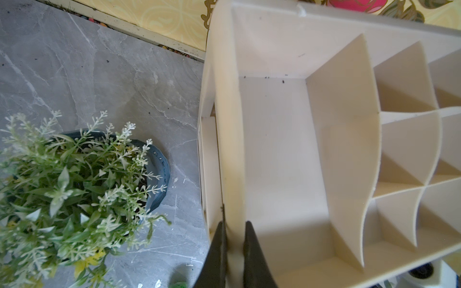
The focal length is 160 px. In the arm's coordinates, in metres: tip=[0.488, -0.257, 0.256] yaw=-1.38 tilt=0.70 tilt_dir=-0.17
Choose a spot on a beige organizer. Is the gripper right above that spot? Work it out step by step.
Beige organizer: at (330, 144)
Spot straight below the gripper: (232, 230)
Error right in the image ≈ 0.088 m
Error up in the image ≈ 0.052 m
Image right, in the arm's axes = (cos(yaw), sin(yaw)) = (cos(-1.38), sin(-1.38)) = (0.190, -0.982)
Image up, in the arm's axes = (-sin(yaw), cos(yaw)) = (0.982, 0.190)
Move = error right × image right + error up × image up = 0.088 × (0.190, -0.982) + 0.052 × (0.982, 0.190) = (0.068, -0.077) m
Target = tip + move = (0.488, -0.257) + (0.068, -0.077) = (0.556, -0.334) m
Length of the move = √(0.068² + (-0.077)²) = 0.103 m
Lined up (within 0.02 m)? 0.103 ≥ 0.02, so no
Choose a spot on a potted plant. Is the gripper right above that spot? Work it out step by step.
Potted plant: at (75, 191)
Spot straight below the gripper: (232, 230)
Error right in the image ≈ -0.115 m
Error up in the image ≈ 0.018 m
Image right, in the arm's axes = (cos(yaw), sin(yaw)) = (cos(-1.38), sin(-1.38)) = (0.190, -0.982)
Image up, in the arm's axes = (-sin(yaw), cos(yaw)) = (0.982, 0.190)
Move = error right × image right + error up × image up = -0.115 × (0.190, -0.982) + 0.018 × (0.982, 0.190) = (-0.004, 0.116) m
Target = tip + move = (0.488, -0.257) + (-0.004, 0.116) = (0.484, -0.141) m
Length of the move = √((-0.004)² + 0.116²) = 0.116 m
Lined up (within 0.02 m)? 0.116 ≥ 0.02, so no
